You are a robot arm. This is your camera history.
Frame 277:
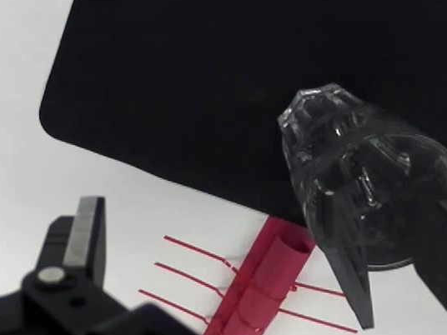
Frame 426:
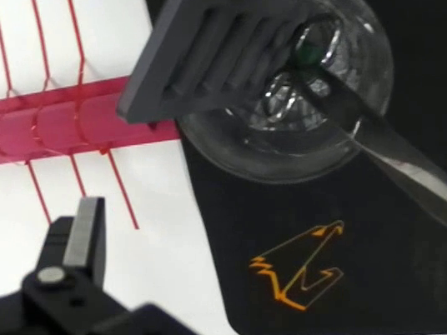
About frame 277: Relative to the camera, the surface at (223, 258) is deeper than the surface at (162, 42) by 7.3 centimeters.
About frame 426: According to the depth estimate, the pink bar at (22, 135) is 34.7 centimeters from the camera.
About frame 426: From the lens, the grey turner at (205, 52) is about 18.7 centimeters away.
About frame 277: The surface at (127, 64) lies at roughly 37.6 centimeters from the camera.
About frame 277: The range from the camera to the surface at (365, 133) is 29.0 centimeters.
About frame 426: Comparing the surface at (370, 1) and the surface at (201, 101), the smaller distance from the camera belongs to the surface at (201, 101).
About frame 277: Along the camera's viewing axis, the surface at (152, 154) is 40.4 centimeters out.
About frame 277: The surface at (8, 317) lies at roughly 10.8 centimeters from the camera.
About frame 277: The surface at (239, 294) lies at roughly 45.5 centimeters from the camera.
